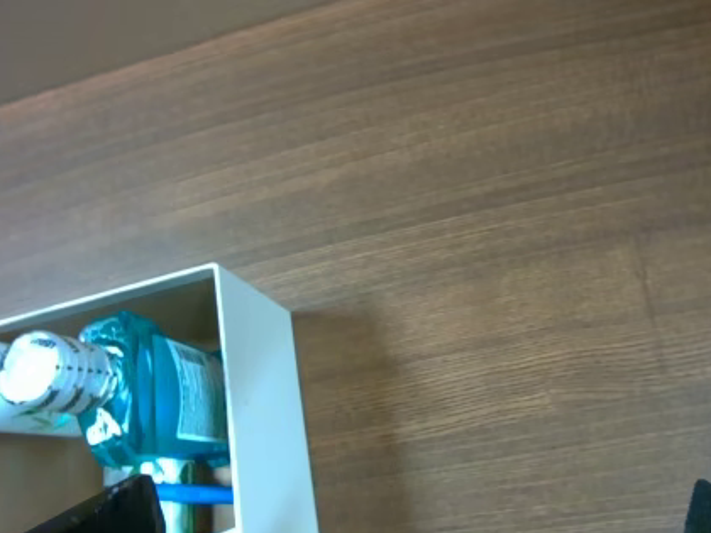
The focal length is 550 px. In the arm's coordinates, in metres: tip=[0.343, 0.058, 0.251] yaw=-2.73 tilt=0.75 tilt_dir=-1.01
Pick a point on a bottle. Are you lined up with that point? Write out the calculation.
Bottle: at (122, 378)
Where the gripper would land, going straight down: (499, 486)
Gap right in the picture ≈ -0.169 m
Gap up in the picture ≈ 0.049 m
Picture right, in the arm's axes = (cos(yaw), sin(yaw)) = (cos(-2.73), sin(-2.73)) = (-0.916, -0.400)
Picture up, in the arm's axes = (-sin(yaw), cos(yaw)) = (0.400, -0.916)
Move = gap right · picture right + gap up · picture up = -0.169 · (-0.916, -0.400) + 0.049 · (0.400, -0.916) = (0.174, 0.023) m
Goal = tip + move = (0.343, 0.058) + (0.174, 0.023) = (0.517, 0.081) m
Length of the move = √(0.174² + 0.023²) = 0.176 m
Lined up (within 0.02 m)? 0.176 ≥ 0.02, so no
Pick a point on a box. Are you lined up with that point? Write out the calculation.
Box: at (0, 481)
Where the gripper would land, going straight down: (499, 486)
Gap right in the picture ≈ -0.309 m
Gap up in the picture ≈ 0.001 m
Picture right, in the arm's axes = (cos(yaw), sin(yaw)) = (cos(-2.73), sin(-2.73)) = (-0.916, -0.400)
Picture up, in the arm's axes = (-sin(yaw), cos(yaw)) = (0.400, -0.916)
Move = gap right · picture right + gap up · picture up = -0.309 · (-0.916, -0.400) + 0.001 · (0.400, -0.916) = (0.283, 0.123) m
Goal = tip + move = (0.343, 0.058) + (0.283, 0.123) = (0.626, 0.181) m
Length of the move = √(0.283² + 0.123²) = 0.309 m
Lined up (within 0.02 m)? 0.309 ≥ 0.02, so no
